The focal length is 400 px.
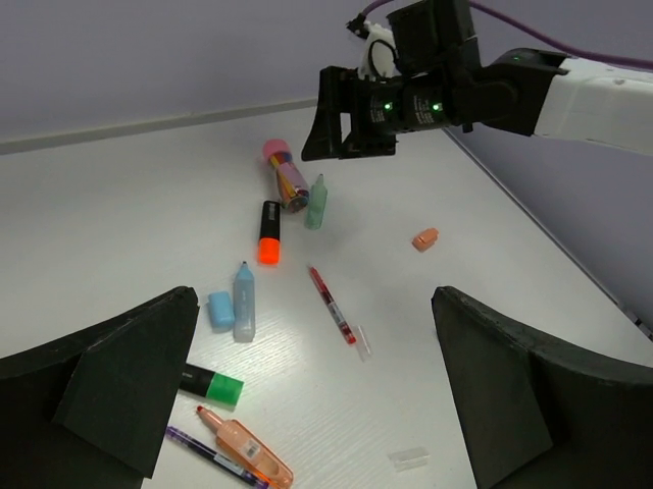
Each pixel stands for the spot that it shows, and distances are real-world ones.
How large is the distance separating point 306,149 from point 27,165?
1.157 ft

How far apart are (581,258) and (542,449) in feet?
2.742

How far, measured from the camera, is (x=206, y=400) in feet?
1.322

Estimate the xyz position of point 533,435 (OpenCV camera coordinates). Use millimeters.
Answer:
(41, 37, 79)

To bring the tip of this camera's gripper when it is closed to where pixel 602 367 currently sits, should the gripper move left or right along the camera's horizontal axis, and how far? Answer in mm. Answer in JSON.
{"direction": "right", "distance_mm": 55}

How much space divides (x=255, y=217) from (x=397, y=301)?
9.04 inches

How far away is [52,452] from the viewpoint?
7.4 cm

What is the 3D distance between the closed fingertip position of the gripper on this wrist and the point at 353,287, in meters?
0.398

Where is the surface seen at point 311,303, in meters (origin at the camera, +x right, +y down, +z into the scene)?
(-0.023, 0.067, 0.509)

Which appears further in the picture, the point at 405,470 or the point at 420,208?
the point at 420,208

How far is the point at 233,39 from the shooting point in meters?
0.609

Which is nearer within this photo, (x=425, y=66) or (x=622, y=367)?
(x=622, y=367)

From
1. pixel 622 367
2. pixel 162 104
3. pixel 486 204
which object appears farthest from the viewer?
pixel 486 204

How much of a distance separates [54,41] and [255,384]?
476mm

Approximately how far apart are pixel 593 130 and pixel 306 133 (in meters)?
0.477

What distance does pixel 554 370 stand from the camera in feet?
0.235

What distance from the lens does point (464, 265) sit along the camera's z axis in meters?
0.637

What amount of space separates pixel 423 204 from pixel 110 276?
0.492 m

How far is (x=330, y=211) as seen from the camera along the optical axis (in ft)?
2.013

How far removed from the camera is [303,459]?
400 millimetres

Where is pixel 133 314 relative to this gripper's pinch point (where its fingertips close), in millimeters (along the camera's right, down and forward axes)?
(-49, 2, -38)

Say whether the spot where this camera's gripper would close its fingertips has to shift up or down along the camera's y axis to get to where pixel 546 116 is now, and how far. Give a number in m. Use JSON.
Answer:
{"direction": "up", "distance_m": 0.128}

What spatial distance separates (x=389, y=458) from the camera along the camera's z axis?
1.400 feet

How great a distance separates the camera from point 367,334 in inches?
20.02

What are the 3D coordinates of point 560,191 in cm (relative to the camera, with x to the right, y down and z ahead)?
(44.8, -11.5, 76.8)

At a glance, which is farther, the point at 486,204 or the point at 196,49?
the point at 486,204

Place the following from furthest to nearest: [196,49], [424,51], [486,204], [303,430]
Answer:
[486,204] → [196,49] → [303,430] → [424,51]
